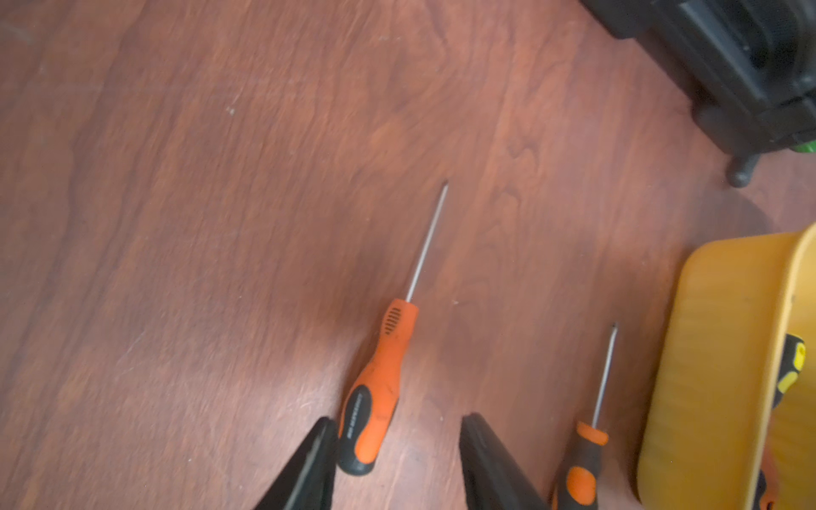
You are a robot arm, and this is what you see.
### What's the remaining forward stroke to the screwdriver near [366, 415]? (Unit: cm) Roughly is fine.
3 cm

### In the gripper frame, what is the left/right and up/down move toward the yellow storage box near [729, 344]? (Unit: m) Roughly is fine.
0.22 m to the right; 0.05 m down

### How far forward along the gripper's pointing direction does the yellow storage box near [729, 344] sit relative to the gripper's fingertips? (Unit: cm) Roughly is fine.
9 cm

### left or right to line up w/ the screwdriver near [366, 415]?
Left

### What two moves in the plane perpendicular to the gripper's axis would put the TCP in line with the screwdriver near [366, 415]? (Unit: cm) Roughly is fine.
2 cm to the left; 4 cm down

